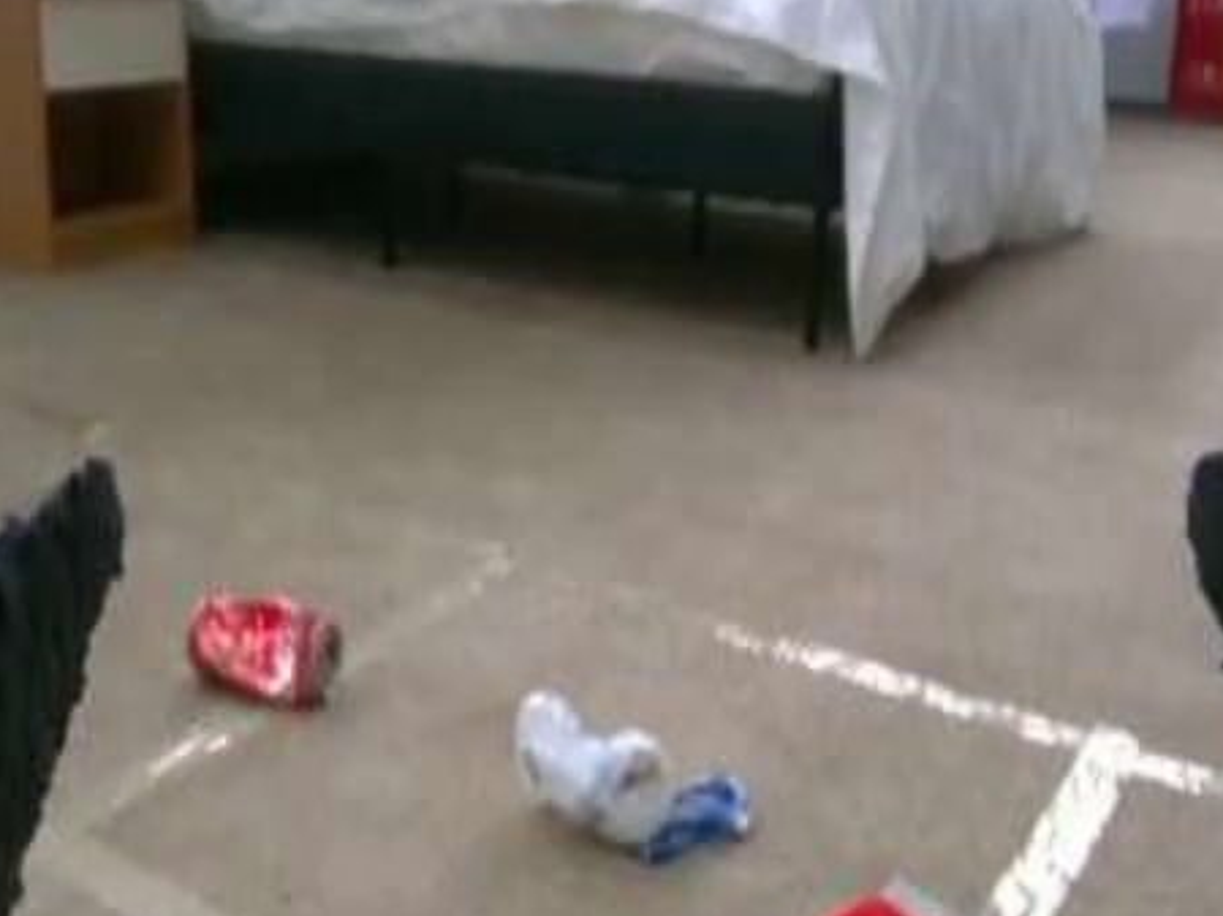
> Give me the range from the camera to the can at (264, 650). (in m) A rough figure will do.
1.18 metres, roughly.
